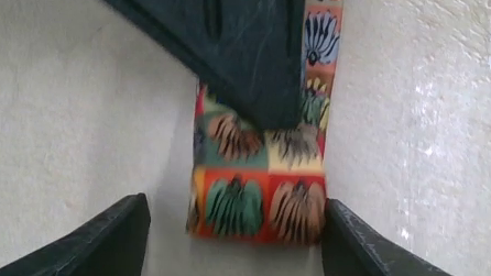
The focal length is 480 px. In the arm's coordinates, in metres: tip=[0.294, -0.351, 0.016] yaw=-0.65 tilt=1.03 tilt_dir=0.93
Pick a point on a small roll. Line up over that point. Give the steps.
Small roll: pixel (259, 205)
Spot straight below the gripper: (232, 208)
Offset right in the image ≈ 0.008 m
Offset up in the image ≈ 0.001 m
Image right, in the arm's axes = (cos(yaw), sin(yaw)) = (cos(-0.65), sin(-0.65)) = (0.796, -0.605)
Image up, in the arm's axes = (-sin(yaw), cos(yaw)) = (0.605, 0.796)
Move = offset right × image right + offset up × image up = 0.008 × (0.796, -0.605) + 0.001 × (0.605, 0.796) = (0.007, -0.004) m
Target = tip + move = (0.294, -0.351) + (0.007, -0.004) = (0.301, -0.355) m
Length of the move = √(0.007² + (-0.004)²) = 0.008 m
Lined up to begin with (within 0.02 m)? 0.008 < 0.02, so yes
